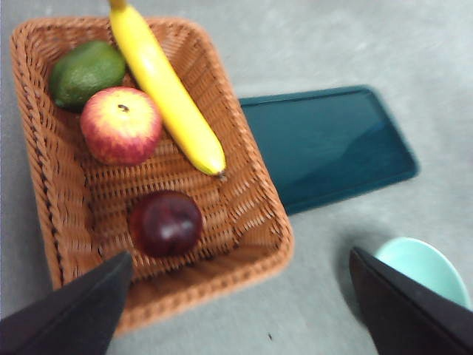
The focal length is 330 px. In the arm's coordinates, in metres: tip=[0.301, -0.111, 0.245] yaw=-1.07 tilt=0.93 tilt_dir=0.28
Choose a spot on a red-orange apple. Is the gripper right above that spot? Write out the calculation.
Red-orange apple: at (120, 124)
Spot straight below the gripper: (173, 332)
Gap right in the picture ≈ -0.071 m
Gap up in the picture ≈ 0.149 m
Picture right, in the arm's axes = (cos(yaw), sin(yaw)) = (cos(-1.07), sin(-1.07)) = (0.480, -0.877)
Picture up, in the arm's axes = (-sin(yaw), cos(yaw)) = (0.877, 0.480)
Move = gap right × picture right + gap up × picture up = -0.071 × (0.480, -0.877) + 0.149 × (0.877, 0.480) = (0.097, 0.134) m
Target = tip + move = (0.301, -0.111) + (0.097, 0.134) = (0.398, 0.023) m
Length of the move = √(0.097² + 0.134²) = 0.165 m
Lined up (within 0.02 m)? 0.165 ≥ 0.02, so no
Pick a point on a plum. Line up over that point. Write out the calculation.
Plum: at (164, 222)
Spot straight below the gripper: (173, 332)
Gap right in the picture ≈ -0.024 m
Gap up in the picture ≈ 0.071 m
Picture right, in the arm's axes = (cos(yaw), sin(yaw)) = (cos(-1.07), sin(-1.07)) = (0.480, -0.877)
Picture up, in the arm's axes = (-sin(yaw), cos(yaw)) = (0.877, 0.480)
Move = gap right × picture right + gap up × picture up = -0.024 × (0.480, -0.877) + 0.071 × (0.877, 0.480) = (0.051, 0.055) m
Target = tip + move = (0.301, -0.111) + (0.051, 0.055) = (0.352, -0.056) m
Length of the move = √(0.051² + 0.055²) = 0.075 m
Lined up before the move (within 0.02 m)? 0.075 ≥ 0.02, so no
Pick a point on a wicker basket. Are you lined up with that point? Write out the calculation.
Wicker basket: at (260, 194)
Spot straight below the gripper: (173, 332)
Gap right in the picture ≈ 0.065 m
Gap up in the picture ≈ 0.118 m
Picture right, in the arm's axes = (cos(yaw), sin(yaw)) = (cos(-1.07), sin(-1.07)) = (0.480, -0.877)
Picture up, in the arm's axes = (-sin(yaw), cos(yaw)) = (0.877, 0.480)
Move = gap right × picture right + gap up × picture up = 0.065 × (0.480, -0.877) + 0.118 × (0.877, 0.480) = (0.135, 0.000) m
Target = tip + move = (0.301, -0.111) + (0.135, 0.000) = (0.436, -0.111) m
Length of the move = √(0.135² + 0.000²) = 0.135 m
Lined up (within 0.02 m)? 0.135 ≥ 0.02, so no
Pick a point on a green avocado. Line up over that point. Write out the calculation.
Green avocado: at (87, 72)
Spot straight below the gripper: (173, 332)
Gap right in the picture ≈ -0.110 m
Gap up in the picture ≈ 0.207 m
Picture right, in the arm's axes = (cos(yaw), sin(yaw)) = (cos(-1.07), sin(-1.07)) = (0.480, -0.877)
Picture up, in the arm's axes = (-sin(yaw), cos(yaw)) = (0.877, 0.480)
Move = gap right × picture right + gap up × picture up = -0.110 × (0.480, -0.877) + 0.207 × (0.877, 0.480) = (0.129, 0.196) m
Target = tip + move = (0.301, -0.111) + (0.129, 0.196) = (0.430, 0.085) m
Length of the move = √(0.129² + 0.196²) = 0.235 m
Lined up before the move (within 0.02 m)? 0.235 ≥ 0.02, so no
